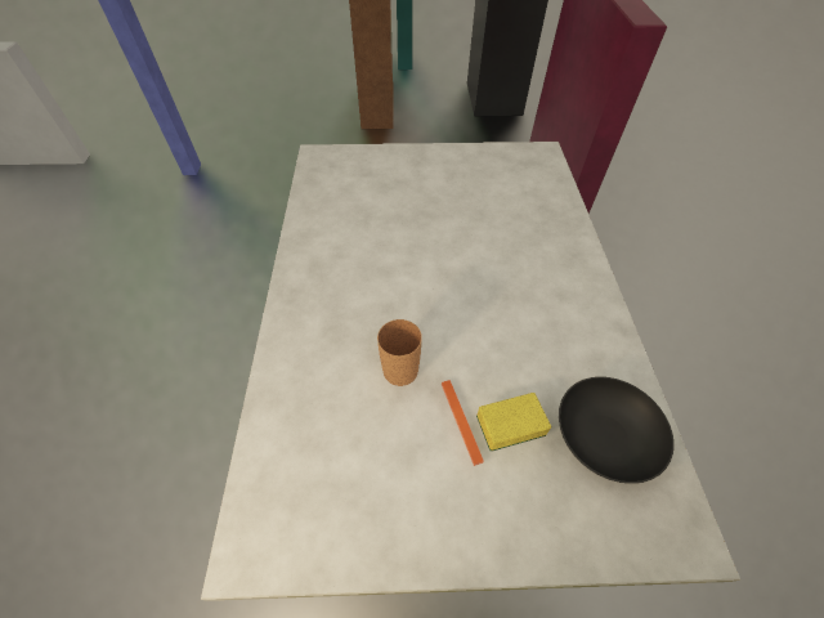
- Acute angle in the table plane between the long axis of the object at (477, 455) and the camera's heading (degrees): 18°
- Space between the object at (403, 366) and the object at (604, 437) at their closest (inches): 10.0 in
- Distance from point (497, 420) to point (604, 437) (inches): 7.6 in
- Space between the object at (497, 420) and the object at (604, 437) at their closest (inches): 0.5 in
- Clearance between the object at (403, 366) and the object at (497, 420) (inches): 5.1 in
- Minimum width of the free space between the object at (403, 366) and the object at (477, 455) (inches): 1.9 in
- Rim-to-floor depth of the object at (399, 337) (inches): 4.3 in
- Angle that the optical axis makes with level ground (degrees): 53°
